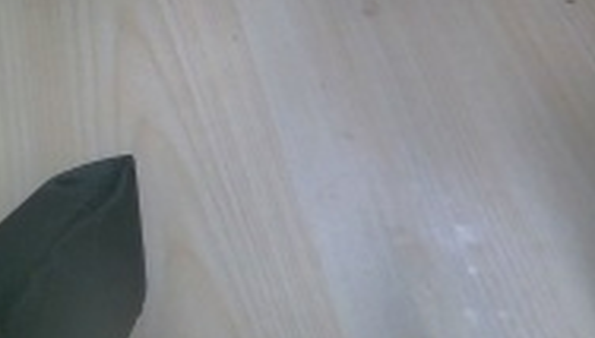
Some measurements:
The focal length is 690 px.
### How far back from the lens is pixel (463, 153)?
20.2 cm

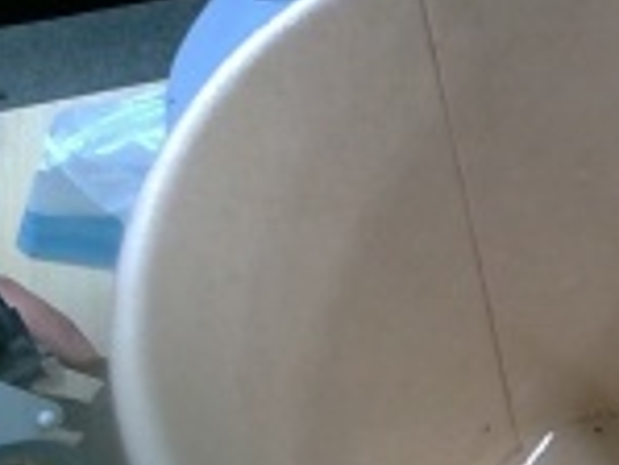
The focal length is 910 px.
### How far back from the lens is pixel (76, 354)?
38.3 cm

